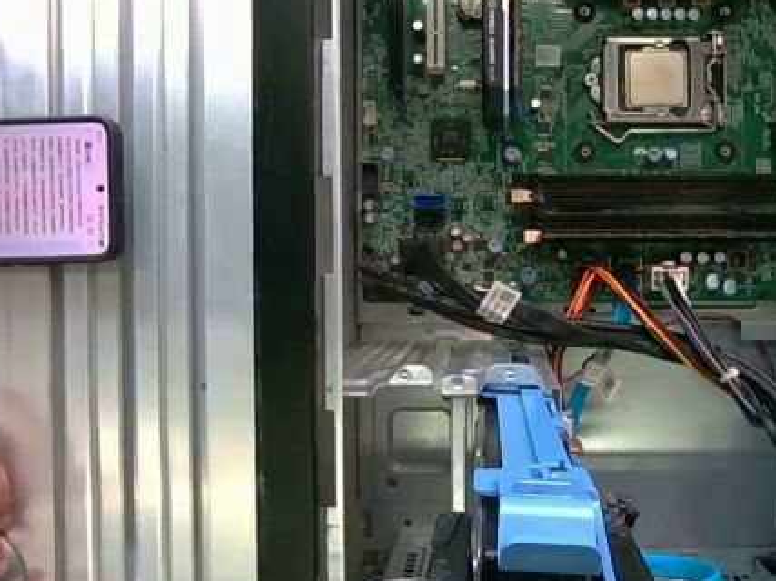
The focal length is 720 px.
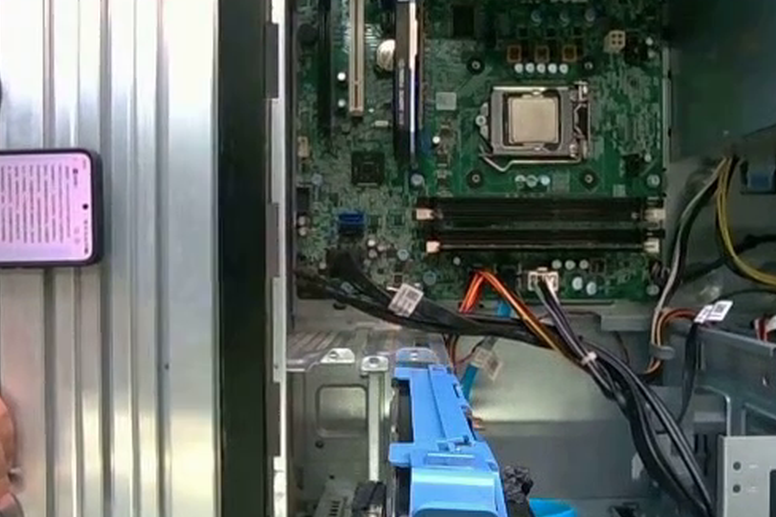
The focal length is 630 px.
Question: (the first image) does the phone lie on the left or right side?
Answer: left

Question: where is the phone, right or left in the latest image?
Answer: left

